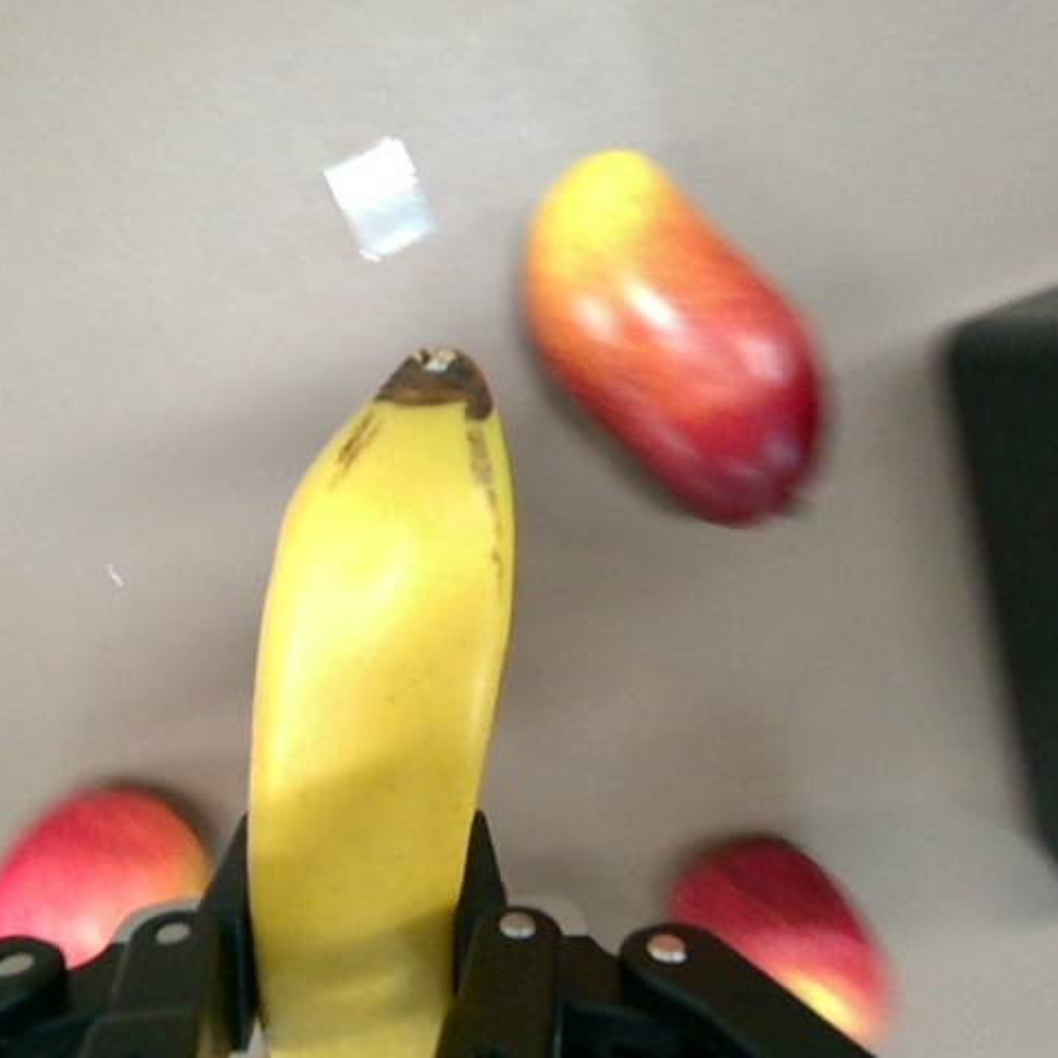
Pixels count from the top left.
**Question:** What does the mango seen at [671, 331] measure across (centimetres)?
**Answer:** I'd put it at 6.1 centimetres.

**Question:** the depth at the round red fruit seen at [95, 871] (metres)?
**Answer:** The round red fruit seen at [95, 871] sits about 0.288 metres away.

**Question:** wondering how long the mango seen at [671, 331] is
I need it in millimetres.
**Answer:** I'd say 113 millimetres.

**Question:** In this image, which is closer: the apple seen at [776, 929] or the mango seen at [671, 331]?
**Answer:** Going with the mango.

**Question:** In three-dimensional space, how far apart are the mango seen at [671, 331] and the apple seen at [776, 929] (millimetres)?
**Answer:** Somewhere around 209 millimetres.

